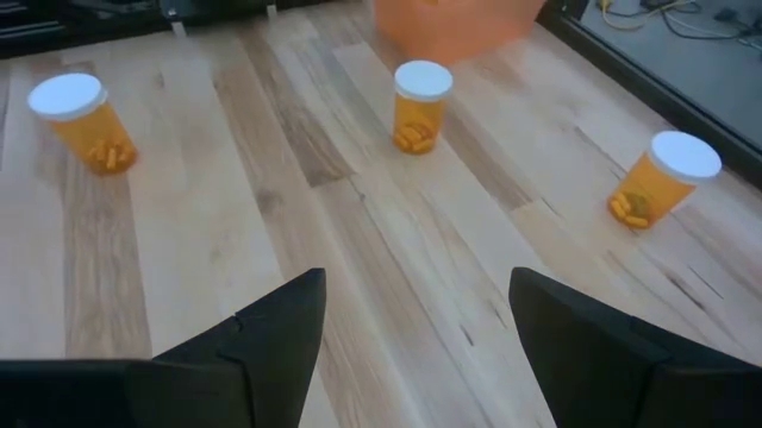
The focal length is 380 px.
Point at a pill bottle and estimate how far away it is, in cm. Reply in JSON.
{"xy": [67, 100], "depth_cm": 26.3}
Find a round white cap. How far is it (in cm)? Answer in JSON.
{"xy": [684, 156], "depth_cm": 26.2}
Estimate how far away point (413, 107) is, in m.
0.299
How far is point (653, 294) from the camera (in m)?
0.272
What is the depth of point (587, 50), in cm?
44.8
